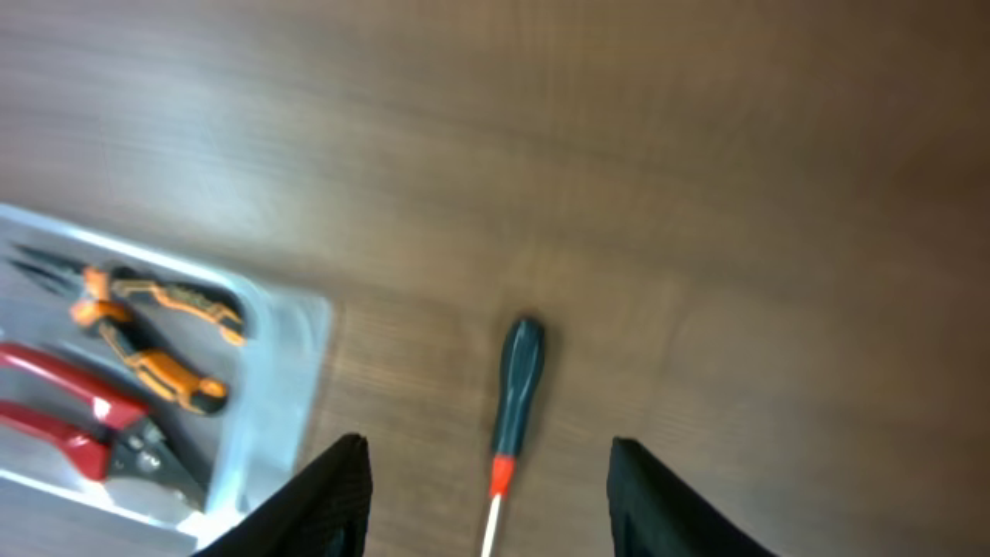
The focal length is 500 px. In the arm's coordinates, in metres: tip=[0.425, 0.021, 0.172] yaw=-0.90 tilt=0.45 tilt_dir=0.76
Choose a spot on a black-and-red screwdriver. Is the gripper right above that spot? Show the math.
Black-and-red screwdriver: pixel (523, 341)
Going straight down, the gripper lands at: (506, 347)
Offset right in the image ≈ 0.010 m
Offset up in the image ≈ 0.004 m
Image right, in the arm's axes = (cos(yaw), sin(yaw)) = (cos(-0.90), sin(-0.90)) = (0.622, -0.783)
Image up, in the arm's axes = (-sin(yaw), cos(yaw)) = (0.783, 0.622)
Move = offset right · image right + offset up · image up = 0.010 · (0.622, -0.783) + 0.004 · (0.783, 0.622) = (0.009, -0.005) m
Goal = tip + move = (0.425, 0.021) + (0.009, -0.005) = (0.434, 0.016) m
Length of the move = √(0.009² + (-0.005)²) = 0.010 m
Lined up (within 0.02 m)? 0.010 < 0.02, so yes
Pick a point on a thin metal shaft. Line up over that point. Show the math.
Thin metal shaft: pixel (497, 500)
Going straight down, the gripper lands at: (506, 347)
Offset right in the image ≈ -0.004 m
Offset up in the image ≈ -0.087 m
Image right, in the arm's axes = (cos(yaw), sin(yaw)) = (cos(-0.90), sin(-0.90)) = (0.622, -0.783)
Image up, in the arm's axes = (-sin(yaw), cos(yaw)) = (0.783, 0.622)
Move = offset right · image right + offset up · image up = -0.004 · (0.622, -0.783) + (-0.087) · (0.783, 0.622) = (-0.071, -0.051) m
Goal = tip + move = (0.425, 0.021) + (-0.071, -0.051) = (0.354, -0.030) m
Length of the move = √((-0.071)² + (-0.051)²) = 0.087 m
Lined up before moving (within 0.02 m)? 0.087 ≥ 0.02, so no
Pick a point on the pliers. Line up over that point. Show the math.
Pliers: pixel (126, 451)
Going straight down, the gripper lands at: (506, 347)
Offset right in the image ≈ -0.212 m
Offset up in the image ≈ -0.061 m
Image right, in the arm's axes = (cos(yaw), sin(yaw)) = (cos(-0.90), sin(-0.90)) = (0.622, -0.783)
Image up, in the arm's axes = (-sin(yaw), cos(yaw)) = (0.783, 0.622)
Move = offset right · image right + offset up · image up = -0.212 · (0.622, -0.783) + (-0.061) · (0.783, 0.622) = (-0.180, 0.128) m
Goal = tip + move = (0.425, 0.021) + (-0.180, 0.128) = (0.245, 0.149) m
Length of the move = √((-0.180)² + 0.128²) = 0.221 m
Lined up before moving (within 0.02 m)? 0.221 ≥ 0.02, so no
